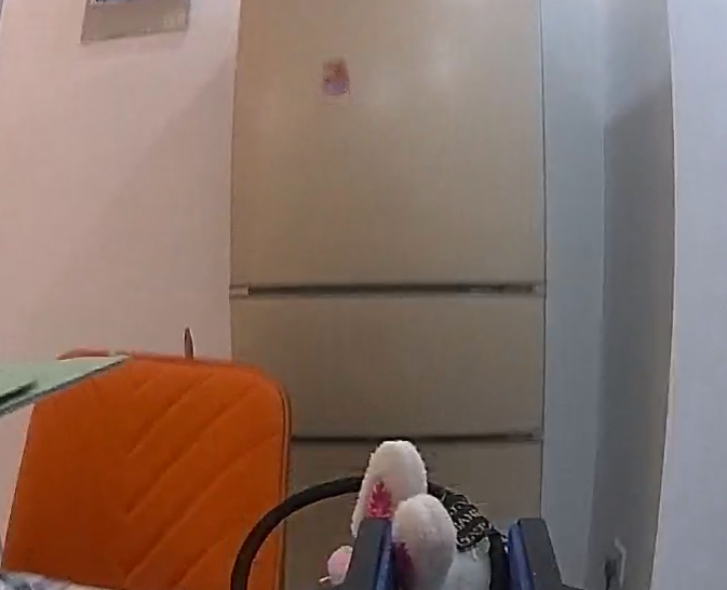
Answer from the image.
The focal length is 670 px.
<question>Range to point (x=381, y=322)?</question>
<answer>1.06 meters or so.</answer>
<question>I'm trying to figure out if point (x=574, y=406) or point (x=157, y=393) is closer to the camera. Which?</question>
<answer>Closer: point (x=157, y=393)</answer>
<question>How far is point (x=609, y=566) from me, looking through this camera?</question>
<answer>The depth is 1.36 meters.</answer>
<question>From where the camera stands, is point (x=386, y=589) or point (x=217, y=72) closer?</question>
<answer>Point (x=386, y=589).</answer>
<question>Give me the range from the camera to point (x=610, y=28).</question>
<answer>1.45 meters, roughly.</answer>
